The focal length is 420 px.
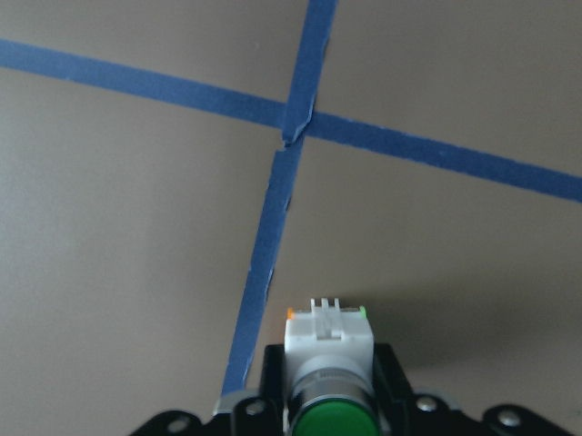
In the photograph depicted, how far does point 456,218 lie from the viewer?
0.544ft

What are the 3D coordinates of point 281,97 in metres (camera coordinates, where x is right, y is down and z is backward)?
(-0.006, -0.045, -0.159)

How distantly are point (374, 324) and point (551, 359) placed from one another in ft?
0.253

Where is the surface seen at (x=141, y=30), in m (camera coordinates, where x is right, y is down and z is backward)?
(-0.057, -0.069, -0.155)

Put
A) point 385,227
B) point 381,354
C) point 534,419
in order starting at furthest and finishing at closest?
point 385,227 > point 381,354 > point 534,419

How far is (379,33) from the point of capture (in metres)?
0.154

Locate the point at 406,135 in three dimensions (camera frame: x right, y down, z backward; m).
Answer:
(0.042, -0.030, -0.160)

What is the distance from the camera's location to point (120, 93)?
6.25 inches

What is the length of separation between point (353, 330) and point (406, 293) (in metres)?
0.035

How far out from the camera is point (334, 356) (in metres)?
0.142

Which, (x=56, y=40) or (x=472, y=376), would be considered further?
(x=472, y=376)

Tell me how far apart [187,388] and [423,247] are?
116 mm

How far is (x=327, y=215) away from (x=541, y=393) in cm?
12.2

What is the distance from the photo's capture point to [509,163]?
0.162 m

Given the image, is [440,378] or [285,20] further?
[440,378]

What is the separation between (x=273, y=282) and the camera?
0.171m

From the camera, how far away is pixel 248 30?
15.5cm

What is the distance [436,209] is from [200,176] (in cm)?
9.3

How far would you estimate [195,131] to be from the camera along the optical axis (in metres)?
0.160

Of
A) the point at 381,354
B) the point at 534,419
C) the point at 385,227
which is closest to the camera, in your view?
the point at 534,419

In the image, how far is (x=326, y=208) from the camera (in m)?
0.165

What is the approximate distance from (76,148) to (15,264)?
0.181 feet
